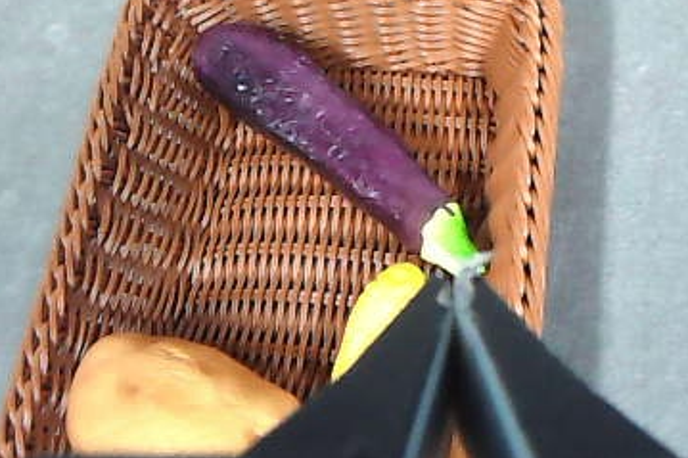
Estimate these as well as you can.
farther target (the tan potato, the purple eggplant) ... the purple eggplant
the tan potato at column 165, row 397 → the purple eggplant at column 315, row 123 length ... 0.121 m
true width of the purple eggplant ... 0.031 m
